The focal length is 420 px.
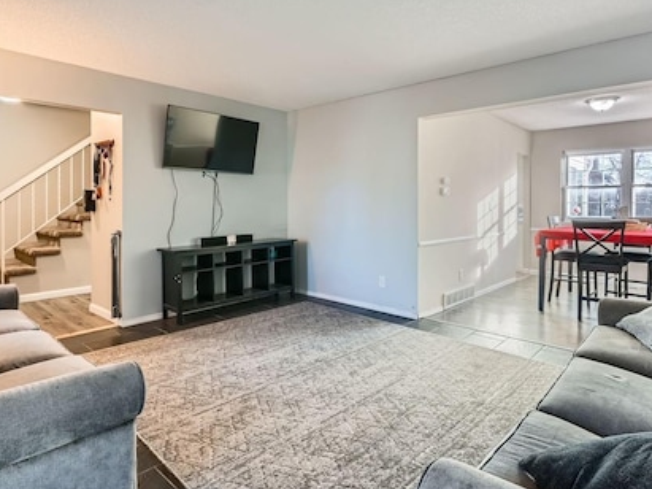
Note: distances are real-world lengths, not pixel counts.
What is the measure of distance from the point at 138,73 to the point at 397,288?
133 inches

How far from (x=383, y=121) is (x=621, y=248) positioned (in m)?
2.76

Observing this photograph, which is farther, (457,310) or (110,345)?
(457,310)

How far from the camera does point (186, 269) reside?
14.7 ft

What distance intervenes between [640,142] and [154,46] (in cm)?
669

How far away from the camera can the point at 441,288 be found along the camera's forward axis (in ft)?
15.8

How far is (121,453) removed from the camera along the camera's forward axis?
5.29 ft

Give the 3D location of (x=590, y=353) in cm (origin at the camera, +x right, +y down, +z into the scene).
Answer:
(133, 54, 208)

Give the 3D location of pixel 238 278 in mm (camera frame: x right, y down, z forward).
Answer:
(-1003, 377, 5041)

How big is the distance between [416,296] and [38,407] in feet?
11.6

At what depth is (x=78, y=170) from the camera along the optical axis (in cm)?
605

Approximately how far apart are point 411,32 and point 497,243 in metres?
4.06

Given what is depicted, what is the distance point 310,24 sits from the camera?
2.76 m

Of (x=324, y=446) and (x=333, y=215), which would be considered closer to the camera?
(x=324, y=446)

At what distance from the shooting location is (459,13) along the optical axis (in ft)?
8.32

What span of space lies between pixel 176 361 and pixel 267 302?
1.87 metres

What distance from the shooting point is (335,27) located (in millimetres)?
2807

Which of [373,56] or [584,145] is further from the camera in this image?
[584,145]

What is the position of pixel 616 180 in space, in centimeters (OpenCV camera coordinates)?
(461, -102, 631)

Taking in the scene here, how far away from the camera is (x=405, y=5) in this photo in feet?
8.04

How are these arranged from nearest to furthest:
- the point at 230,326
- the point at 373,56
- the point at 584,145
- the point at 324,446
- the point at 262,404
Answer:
the point at 324,446 < the point at 262,404 < the point at 373,56 < the point at 230,326 < the point at 584,145

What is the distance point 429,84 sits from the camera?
4065 mm

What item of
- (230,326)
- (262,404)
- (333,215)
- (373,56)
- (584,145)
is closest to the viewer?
(262,404)
